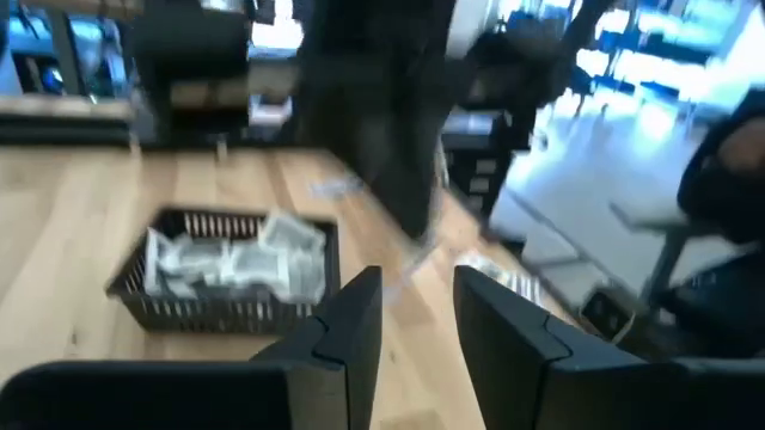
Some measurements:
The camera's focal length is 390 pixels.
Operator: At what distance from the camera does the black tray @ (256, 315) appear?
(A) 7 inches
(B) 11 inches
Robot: B
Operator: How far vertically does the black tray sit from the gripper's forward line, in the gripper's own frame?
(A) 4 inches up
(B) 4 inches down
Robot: B
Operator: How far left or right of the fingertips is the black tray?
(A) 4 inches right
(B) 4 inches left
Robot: B
